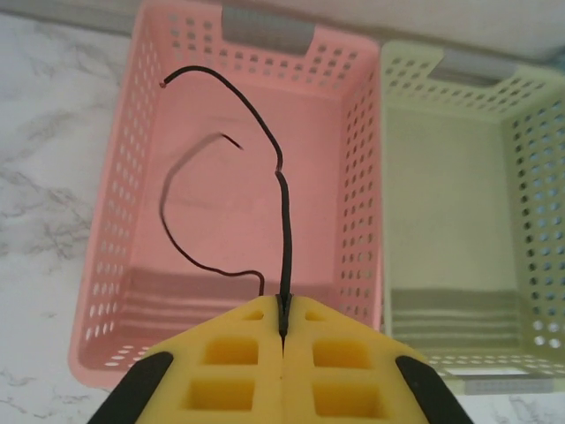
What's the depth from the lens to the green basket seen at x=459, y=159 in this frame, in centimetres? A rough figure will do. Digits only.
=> 39
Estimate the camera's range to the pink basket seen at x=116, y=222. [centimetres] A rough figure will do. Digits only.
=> 26
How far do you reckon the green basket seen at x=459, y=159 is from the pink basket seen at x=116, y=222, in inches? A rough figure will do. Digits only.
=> 14
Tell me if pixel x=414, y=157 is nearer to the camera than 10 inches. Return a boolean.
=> false
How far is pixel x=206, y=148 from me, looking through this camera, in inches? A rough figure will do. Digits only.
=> 13
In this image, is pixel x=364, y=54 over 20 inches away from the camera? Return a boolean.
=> false
